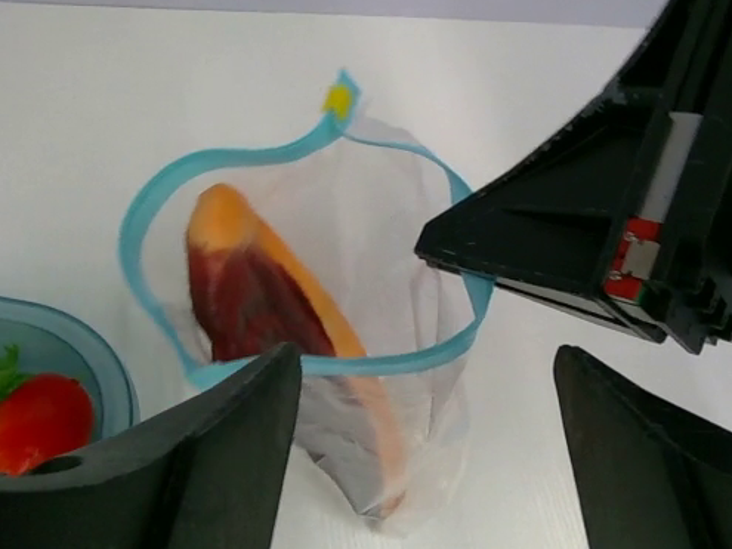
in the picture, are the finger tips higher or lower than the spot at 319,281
lower

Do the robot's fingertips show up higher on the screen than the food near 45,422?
yes

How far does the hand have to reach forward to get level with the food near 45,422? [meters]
0.08 m

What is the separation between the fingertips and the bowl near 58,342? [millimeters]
300 mm

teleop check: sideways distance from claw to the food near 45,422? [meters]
left by 0.24 m

